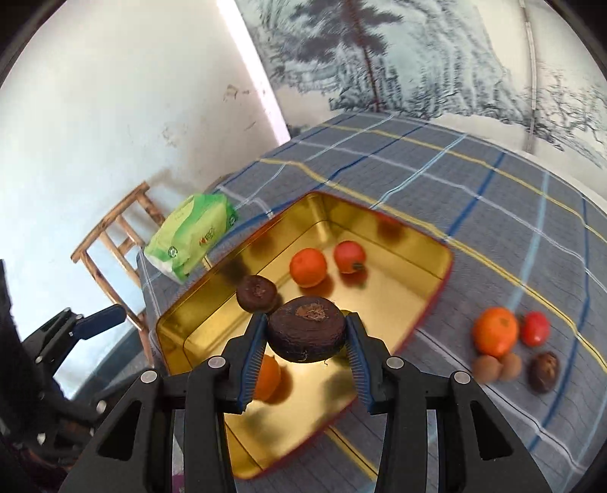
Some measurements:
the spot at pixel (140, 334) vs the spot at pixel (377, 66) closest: the spot at pixel (377, 66)
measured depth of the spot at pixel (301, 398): 16.8cm
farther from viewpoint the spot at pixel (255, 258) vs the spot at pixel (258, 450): the spot at pixel (255, 258)
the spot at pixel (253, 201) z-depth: 33.9cm
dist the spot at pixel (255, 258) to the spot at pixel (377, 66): 68.2cm
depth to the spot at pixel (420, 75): 44.3cm
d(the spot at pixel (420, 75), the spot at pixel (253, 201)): 59.2cm
